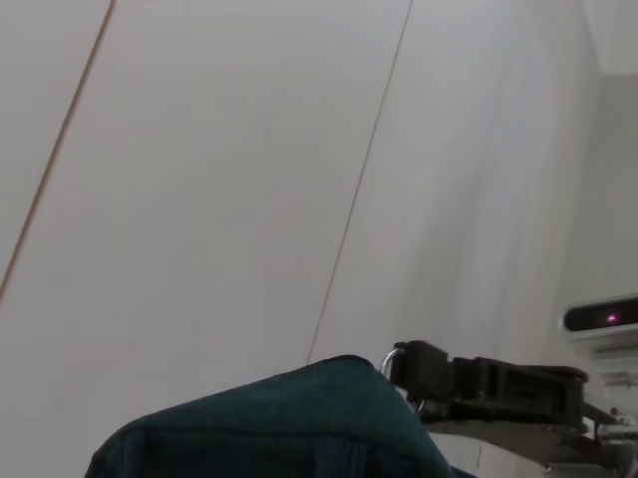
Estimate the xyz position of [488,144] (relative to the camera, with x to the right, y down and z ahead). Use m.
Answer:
(0.305, -0.168, 1.057)

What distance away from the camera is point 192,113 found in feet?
1.630

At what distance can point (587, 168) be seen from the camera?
5.514 feet

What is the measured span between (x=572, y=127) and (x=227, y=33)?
121.2 centimetres

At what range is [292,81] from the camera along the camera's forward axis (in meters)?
0.594

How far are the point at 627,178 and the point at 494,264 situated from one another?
0.699 m

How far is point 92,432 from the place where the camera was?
0.469 meters

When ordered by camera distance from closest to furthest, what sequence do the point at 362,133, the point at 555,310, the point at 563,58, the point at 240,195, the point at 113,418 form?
the point at 113,418 → the point at 240,195 → the point at 362,133 → the point at 563,58 → the point at 555,310

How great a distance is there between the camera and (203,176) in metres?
0.517

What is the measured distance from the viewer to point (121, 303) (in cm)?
47.0

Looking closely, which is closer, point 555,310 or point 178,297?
point 178,297

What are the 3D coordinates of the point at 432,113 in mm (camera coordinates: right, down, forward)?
(168, -182, 858)

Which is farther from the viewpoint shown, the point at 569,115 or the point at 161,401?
the point at 569,115

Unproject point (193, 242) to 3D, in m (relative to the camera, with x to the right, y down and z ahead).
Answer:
(-0.101, 0.001, 0.520)

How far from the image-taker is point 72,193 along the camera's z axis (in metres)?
0.421

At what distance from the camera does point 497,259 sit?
118.9 centimetres

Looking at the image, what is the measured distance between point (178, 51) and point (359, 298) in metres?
0.401

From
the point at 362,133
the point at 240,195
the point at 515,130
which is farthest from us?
the point at 515,130

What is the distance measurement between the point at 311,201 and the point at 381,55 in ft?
0.686

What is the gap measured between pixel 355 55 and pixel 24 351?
0.456m

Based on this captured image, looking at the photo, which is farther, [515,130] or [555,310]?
[555,310]

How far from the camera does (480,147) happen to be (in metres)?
1.028

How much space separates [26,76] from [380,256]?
1.670ft
